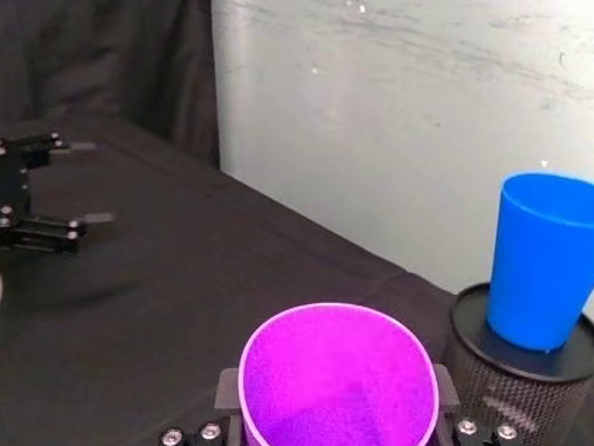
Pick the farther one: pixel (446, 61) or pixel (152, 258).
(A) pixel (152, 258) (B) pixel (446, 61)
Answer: B
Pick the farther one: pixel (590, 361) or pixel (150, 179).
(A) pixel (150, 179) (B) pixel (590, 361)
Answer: A
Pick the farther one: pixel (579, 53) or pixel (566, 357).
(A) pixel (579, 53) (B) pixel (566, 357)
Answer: A
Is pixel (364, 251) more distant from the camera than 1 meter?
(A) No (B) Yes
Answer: A
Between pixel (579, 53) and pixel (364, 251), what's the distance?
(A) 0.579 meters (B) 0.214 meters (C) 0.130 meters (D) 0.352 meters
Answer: D
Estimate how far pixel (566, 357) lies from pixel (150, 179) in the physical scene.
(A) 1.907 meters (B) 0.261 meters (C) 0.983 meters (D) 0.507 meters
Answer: D
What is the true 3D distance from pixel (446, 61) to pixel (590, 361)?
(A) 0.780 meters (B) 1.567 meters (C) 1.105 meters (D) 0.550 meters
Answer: D
